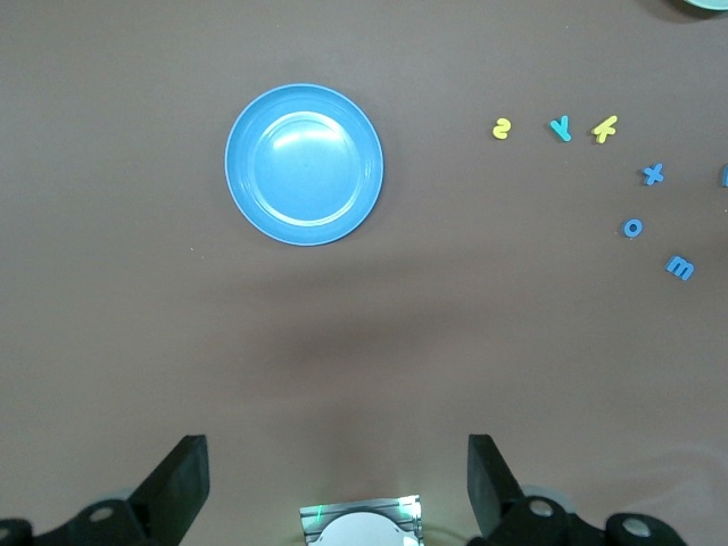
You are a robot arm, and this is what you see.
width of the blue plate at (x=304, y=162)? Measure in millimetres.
197 mm wide.
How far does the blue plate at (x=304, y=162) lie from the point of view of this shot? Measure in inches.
Maybe 22.3 in.
